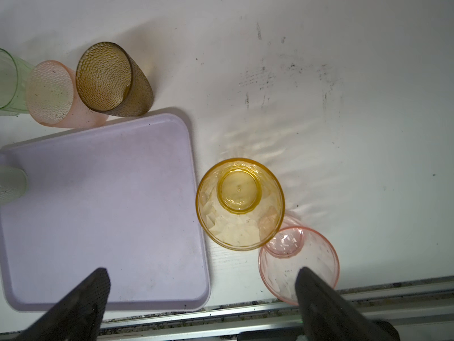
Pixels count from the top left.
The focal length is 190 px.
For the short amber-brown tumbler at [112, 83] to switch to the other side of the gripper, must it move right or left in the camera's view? right
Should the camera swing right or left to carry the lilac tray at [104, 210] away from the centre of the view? right
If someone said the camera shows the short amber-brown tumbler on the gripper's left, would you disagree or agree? agree
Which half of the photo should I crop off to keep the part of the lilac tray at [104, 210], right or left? right
